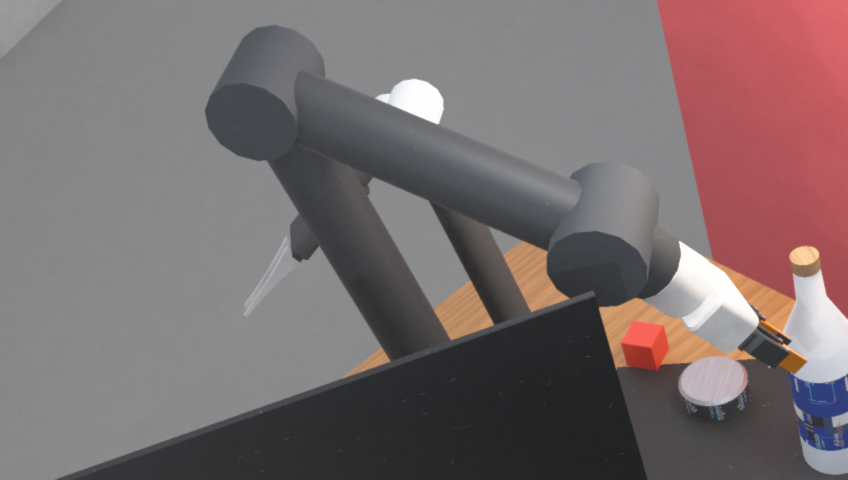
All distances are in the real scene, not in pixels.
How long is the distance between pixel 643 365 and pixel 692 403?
0.400 feet

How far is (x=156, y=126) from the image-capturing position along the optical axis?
4.661 m

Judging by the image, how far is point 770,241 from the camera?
2.340 meters

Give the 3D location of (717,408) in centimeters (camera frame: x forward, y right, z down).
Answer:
(179.2, 35.5, 20.4)

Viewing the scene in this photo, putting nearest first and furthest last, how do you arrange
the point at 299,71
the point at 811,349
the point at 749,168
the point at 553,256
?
the point at 553,256 < the point at 299,71 < the point at 811,349 < the point at 749,168

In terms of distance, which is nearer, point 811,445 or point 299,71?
point 299,71

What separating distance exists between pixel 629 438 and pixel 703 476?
40.3 cm

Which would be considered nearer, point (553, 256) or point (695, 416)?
point (553, 256)

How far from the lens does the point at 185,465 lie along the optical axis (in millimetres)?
1301

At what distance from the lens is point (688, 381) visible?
182.6 cm

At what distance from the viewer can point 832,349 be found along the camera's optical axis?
5.191 feet

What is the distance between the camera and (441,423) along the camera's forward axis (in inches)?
52.31

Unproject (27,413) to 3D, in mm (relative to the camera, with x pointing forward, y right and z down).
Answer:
(3719, -996, 436)

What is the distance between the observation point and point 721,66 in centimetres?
217.4

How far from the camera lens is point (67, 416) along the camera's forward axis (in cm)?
366.4

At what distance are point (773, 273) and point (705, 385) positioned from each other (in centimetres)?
62.7

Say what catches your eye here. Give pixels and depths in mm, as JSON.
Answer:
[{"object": "can", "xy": [714, 388], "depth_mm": 1805}, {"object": "cube", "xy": [645, 345], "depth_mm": 1886}]

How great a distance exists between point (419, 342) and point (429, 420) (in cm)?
30.0
